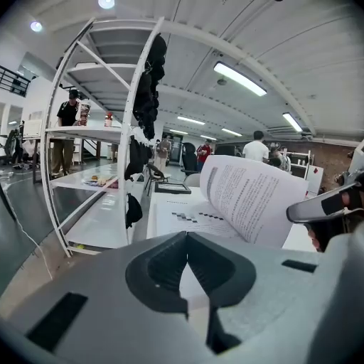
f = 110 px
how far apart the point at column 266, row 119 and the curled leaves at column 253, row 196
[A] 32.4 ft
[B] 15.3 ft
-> [B] 15.3 ft
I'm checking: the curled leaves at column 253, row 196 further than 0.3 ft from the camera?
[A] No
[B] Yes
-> [B] Yes
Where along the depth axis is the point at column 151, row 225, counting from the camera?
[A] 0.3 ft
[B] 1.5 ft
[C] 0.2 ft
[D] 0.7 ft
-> [D] 0.7 ft
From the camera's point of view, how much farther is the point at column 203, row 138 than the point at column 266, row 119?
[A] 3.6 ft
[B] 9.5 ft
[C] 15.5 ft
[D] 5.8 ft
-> [D] 5.8 ft
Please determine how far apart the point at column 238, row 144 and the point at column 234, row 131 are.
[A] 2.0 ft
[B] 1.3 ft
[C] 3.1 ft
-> [A] 2.0 ft
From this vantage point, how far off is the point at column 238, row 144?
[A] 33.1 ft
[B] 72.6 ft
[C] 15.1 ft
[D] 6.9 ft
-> [C] 15.1 ft
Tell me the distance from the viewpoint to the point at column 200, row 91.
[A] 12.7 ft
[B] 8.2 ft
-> [B] 8.2 ft
